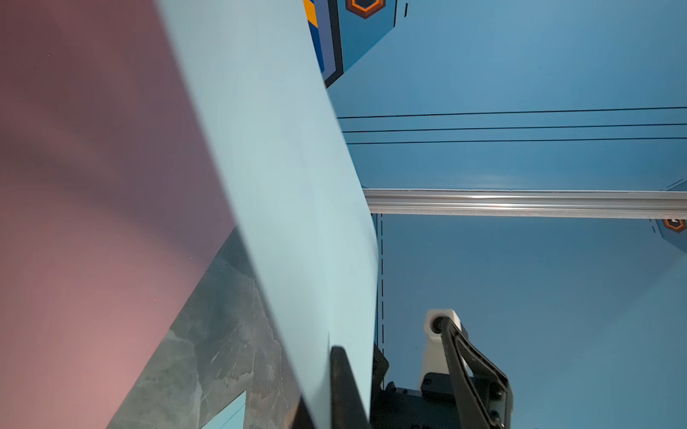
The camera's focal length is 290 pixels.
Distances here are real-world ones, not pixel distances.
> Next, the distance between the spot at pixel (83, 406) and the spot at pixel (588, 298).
79.7 centimetres
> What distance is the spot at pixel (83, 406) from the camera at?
11.6 centimetres
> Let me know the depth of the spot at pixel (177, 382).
17.6 centimetres
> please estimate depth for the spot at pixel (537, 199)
67.0 centimetres
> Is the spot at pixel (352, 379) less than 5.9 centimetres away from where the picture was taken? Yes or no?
No
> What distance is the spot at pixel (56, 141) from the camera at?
10.0 centimetres
